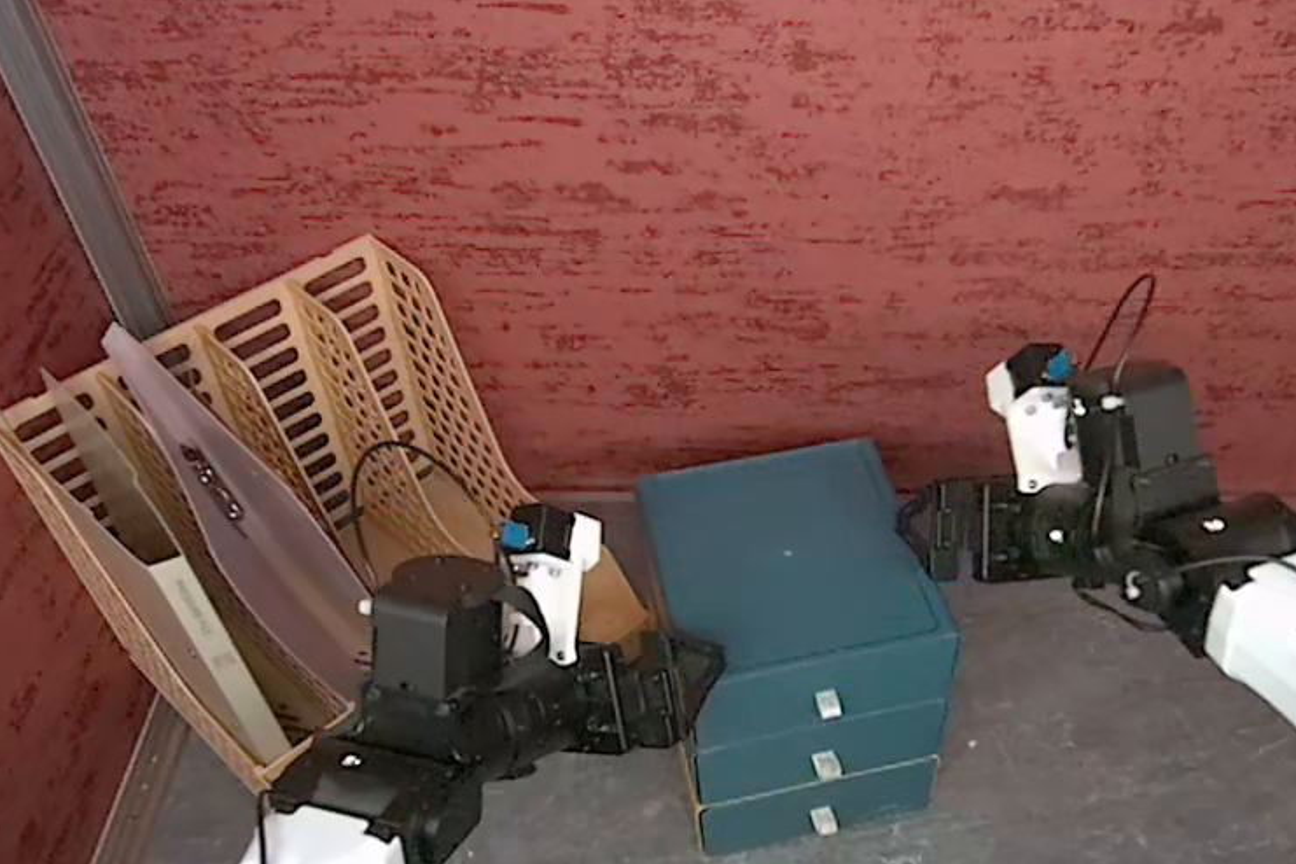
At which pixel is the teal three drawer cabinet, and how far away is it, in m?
(822, 710), 0.850 m
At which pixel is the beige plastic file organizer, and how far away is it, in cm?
(238, 504), 107.1 cm
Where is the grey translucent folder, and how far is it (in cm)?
(312, 597), 114.8 cm
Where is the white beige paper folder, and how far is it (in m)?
(154, 543), 0.786 m
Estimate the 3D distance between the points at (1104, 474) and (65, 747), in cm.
83.4
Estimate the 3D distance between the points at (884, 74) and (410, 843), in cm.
66.2
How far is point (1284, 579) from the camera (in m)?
0.613
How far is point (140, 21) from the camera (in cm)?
91.1
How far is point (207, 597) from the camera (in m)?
0.803
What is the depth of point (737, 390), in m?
1.173
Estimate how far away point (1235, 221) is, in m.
1.034
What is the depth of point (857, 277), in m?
1.075
